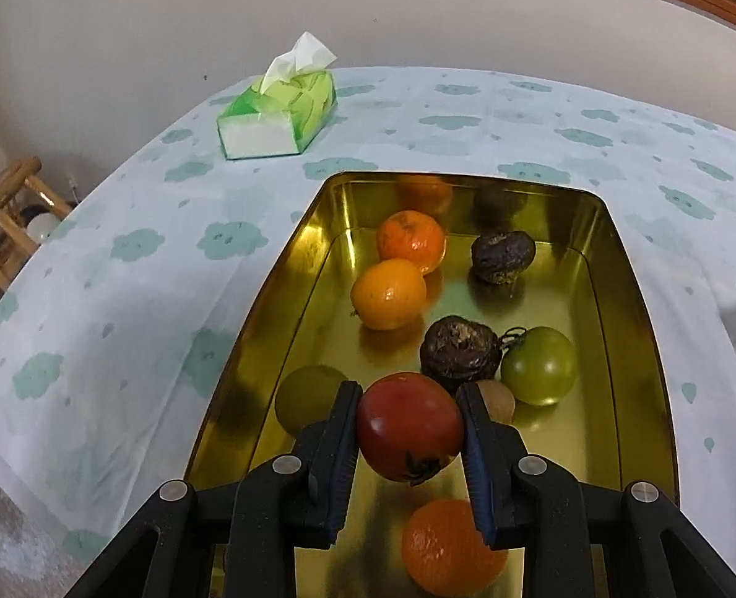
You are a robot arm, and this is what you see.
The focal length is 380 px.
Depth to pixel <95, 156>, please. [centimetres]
126.5
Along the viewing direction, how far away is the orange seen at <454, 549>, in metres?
0.103
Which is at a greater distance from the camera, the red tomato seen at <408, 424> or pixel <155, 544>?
red tomato seen at <408, 424>
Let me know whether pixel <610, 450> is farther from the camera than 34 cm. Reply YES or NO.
NO
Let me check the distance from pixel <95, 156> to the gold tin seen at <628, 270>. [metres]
1.836
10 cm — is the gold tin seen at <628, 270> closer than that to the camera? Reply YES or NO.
NO
